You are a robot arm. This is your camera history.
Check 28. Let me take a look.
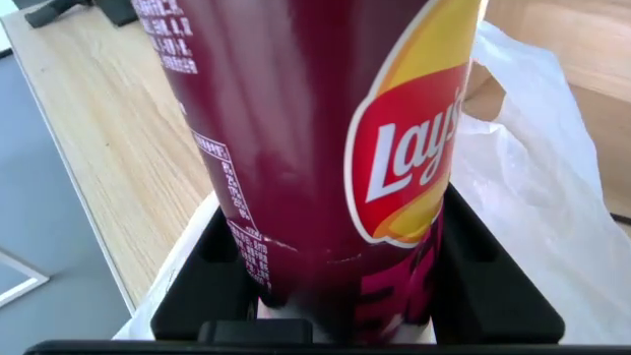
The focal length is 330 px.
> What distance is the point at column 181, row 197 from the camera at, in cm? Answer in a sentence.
That's 34.0 centimetres.
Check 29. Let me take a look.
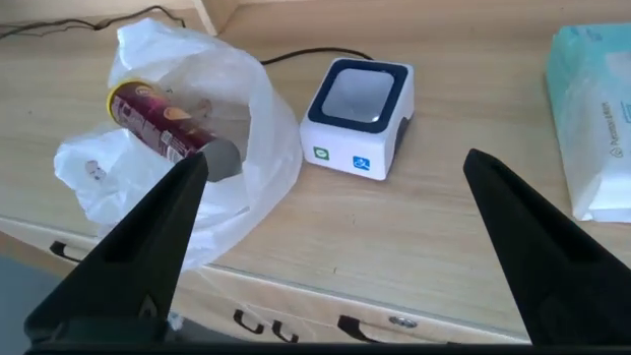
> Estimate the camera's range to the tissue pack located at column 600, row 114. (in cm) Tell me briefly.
Depth: 28.2 centimetres.
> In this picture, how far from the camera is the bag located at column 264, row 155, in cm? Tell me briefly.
Roughly 29.8 centimetres.
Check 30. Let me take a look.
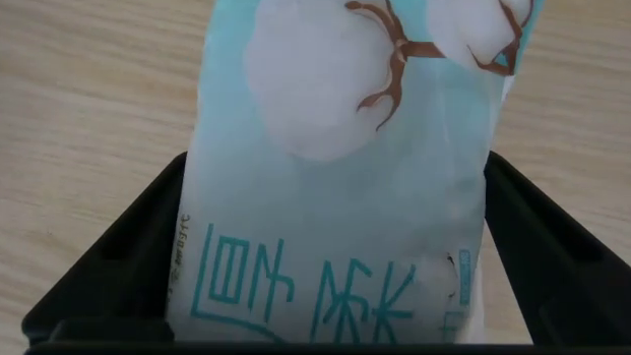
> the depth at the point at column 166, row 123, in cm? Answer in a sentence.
The camera is 15.6 centimetres from the point at column 166, row 123.
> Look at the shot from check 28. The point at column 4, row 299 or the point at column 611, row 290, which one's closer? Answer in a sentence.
The point at column 611, row 290 is nearer the lens.
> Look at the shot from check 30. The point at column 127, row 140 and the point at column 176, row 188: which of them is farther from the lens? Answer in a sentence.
That's the point at column 127, row 140.
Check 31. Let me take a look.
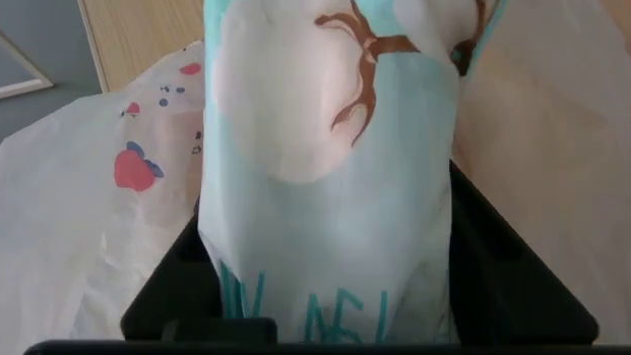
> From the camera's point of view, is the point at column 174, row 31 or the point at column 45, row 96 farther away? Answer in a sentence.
My answer is the point at column 45, row 96.
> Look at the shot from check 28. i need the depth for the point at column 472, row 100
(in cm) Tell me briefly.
Roughly 40.6 centimetres from the viewpoint.
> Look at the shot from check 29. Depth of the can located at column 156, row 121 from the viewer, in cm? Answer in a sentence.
Its depth is about 34.9 centimetres.
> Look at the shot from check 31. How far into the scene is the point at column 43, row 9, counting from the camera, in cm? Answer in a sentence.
It's 153.1 centimetres away.
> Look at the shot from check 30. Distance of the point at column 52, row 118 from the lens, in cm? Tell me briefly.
Depth: 15.8 centimetres.
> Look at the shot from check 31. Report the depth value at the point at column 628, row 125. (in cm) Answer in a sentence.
It's about 24.9 centimetres away.
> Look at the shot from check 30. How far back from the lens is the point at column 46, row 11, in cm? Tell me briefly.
About 16.4 centimetres.
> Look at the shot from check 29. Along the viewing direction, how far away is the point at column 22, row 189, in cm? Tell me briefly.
Around 44.1 centimetres.
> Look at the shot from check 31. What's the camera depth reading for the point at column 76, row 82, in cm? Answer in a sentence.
It's about 137.3 centimetres away.
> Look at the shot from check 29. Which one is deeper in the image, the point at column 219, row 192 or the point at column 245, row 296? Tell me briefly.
Probably the point at column 245, row 296.
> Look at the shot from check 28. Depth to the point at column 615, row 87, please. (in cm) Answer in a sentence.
Its depth is about 35.2 centimetres.
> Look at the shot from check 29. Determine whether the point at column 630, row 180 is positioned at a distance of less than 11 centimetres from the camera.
Nope.
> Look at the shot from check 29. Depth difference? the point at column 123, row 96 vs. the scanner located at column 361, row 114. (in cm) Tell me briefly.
Roughly 7.0 centimetres.
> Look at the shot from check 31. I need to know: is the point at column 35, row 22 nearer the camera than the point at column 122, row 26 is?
Nope.
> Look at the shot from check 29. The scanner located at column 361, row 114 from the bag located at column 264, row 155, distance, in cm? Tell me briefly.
About 10.2 centimetres.
